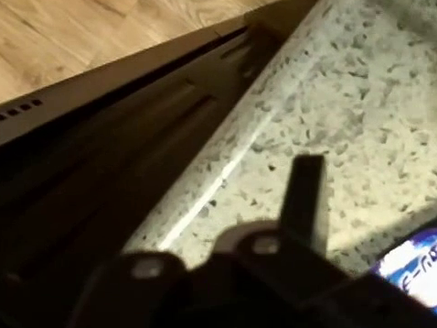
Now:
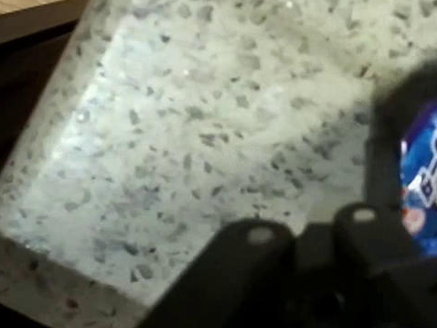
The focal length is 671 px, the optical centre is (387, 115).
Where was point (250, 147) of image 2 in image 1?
hidden
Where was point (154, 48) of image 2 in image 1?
[263, 173]
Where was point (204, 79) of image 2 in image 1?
hidden
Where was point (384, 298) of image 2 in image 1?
on the gripper
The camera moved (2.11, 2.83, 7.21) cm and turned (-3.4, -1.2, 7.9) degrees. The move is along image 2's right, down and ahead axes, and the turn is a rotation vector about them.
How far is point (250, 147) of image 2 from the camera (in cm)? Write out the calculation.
Match in image 1: hidden, so can't triangulate
Depth by eye ≈ 17.4 cm
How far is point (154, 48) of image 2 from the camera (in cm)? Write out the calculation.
Match in image 1: (263, 173)
Lens distortion: small
Corrected for the turn = (263, 173) rotated by (3.4, 1.2, -7.9) degrees = (284, 148)
Parallax in x = 284 - 154 = 130 px
Pixels from centre = 284 - 387 = -103 px
Depth = (focal length × move right - pixels from centre × move ahead) / parallax = (671 × 2.11 - (-103) × 7.21) / 130 = (1415.81 - (-742.63)) / 130 = 2158.44 / 130 = 16.6 cm
